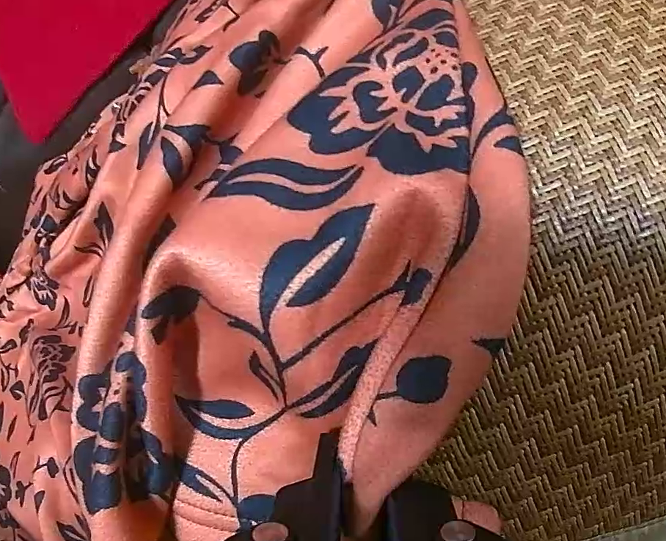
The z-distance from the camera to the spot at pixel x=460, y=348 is 3.9 inches.
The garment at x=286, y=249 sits 4.4 inches from the camera.
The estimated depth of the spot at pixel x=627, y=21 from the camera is 4.2 inches.
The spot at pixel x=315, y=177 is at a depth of 4.7 inches.
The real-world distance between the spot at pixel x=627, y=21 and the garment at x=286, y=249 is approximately 5.1 inches.
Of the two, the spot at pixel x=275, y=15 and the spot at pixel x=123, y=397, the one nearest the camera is the spot at pixel x=123, y=397.
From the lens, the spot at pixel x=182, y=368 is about 5.1 inches away.
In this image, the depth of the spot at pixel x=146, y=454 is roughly 5.2 inches.
